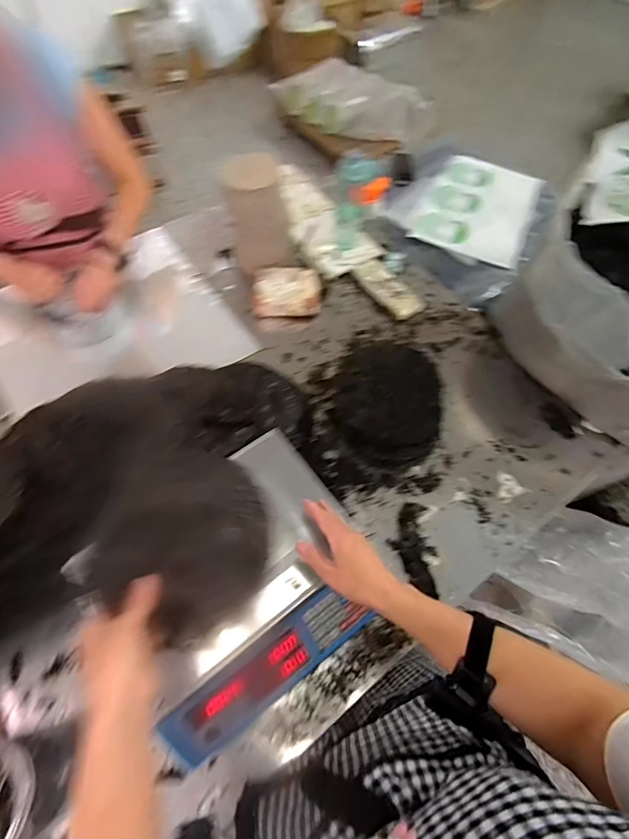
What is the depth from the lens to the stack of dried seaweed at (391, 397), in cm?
84.4
